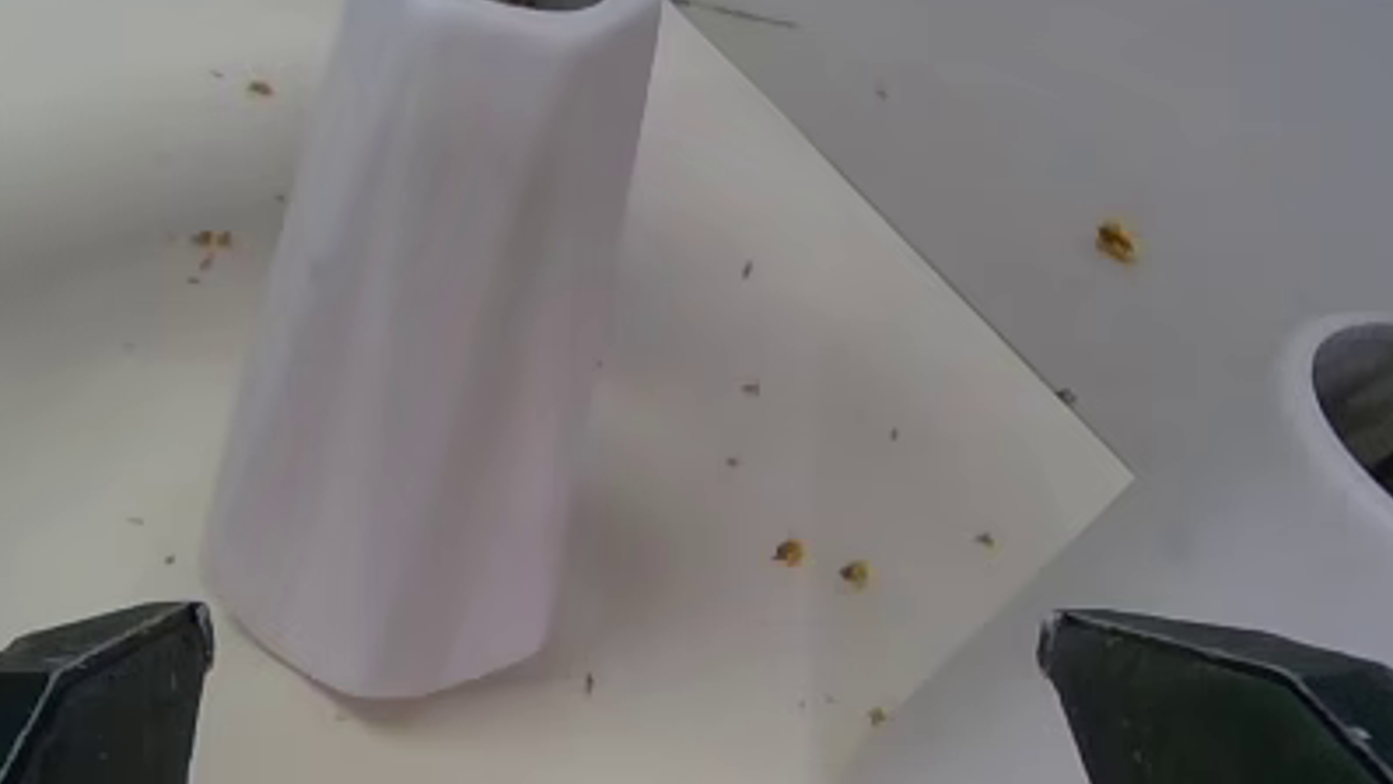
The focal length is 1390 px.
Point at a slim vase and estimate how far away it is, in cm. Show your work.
Position in the image: (435, 337)
Edge pixels: (274, 266), (604, 346)
Size in the image = sqrt((604 - 274)^2 + (346 - 266)^2) = 340 px
Real size: about 5.6 cm
Depth = focal length * real size / size in the image = 1390 * 5.6 / 340 = 22.9 cm
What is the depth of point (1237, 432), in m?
0.196
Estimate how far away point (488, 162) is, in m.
0.200
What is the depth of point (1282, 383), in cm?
19.0
